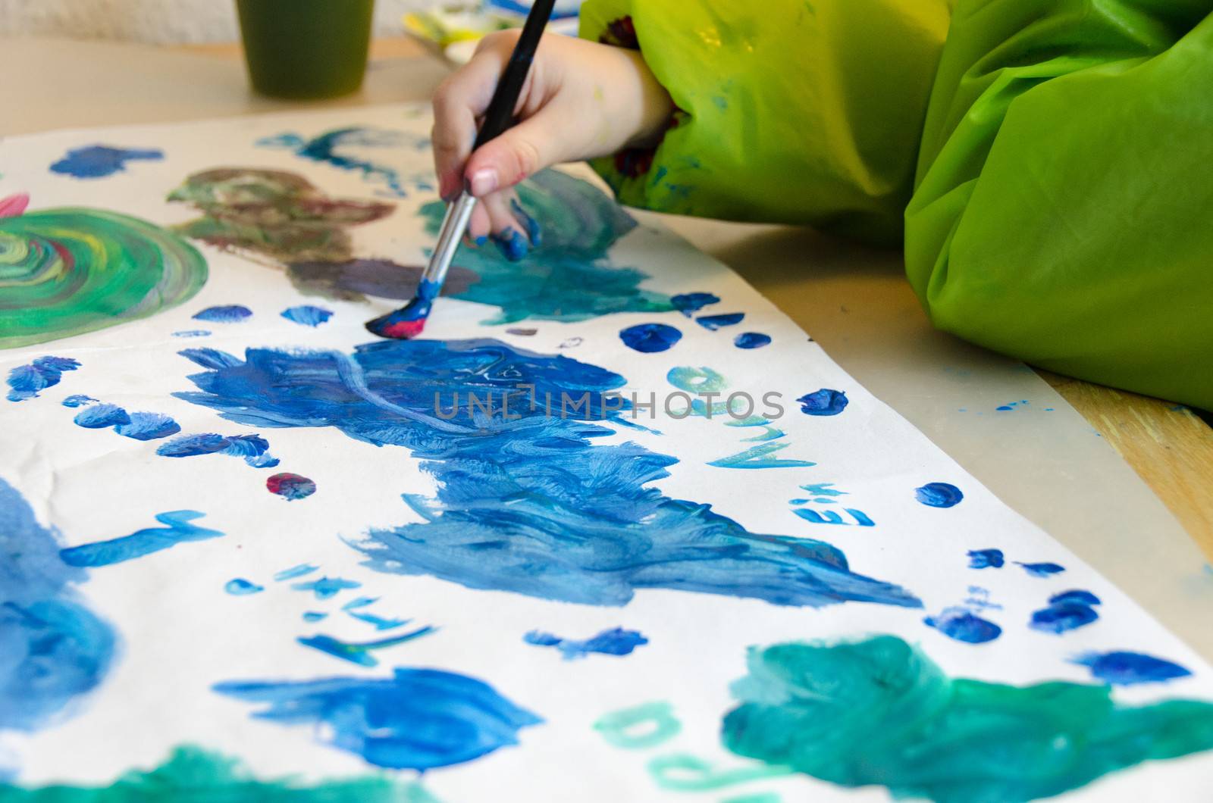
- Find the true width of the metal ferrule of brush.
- 0.3 inches
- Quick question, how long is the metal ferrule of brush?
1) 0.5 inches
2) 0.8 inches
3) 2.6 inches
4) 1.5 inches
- 4) 1.5 inches
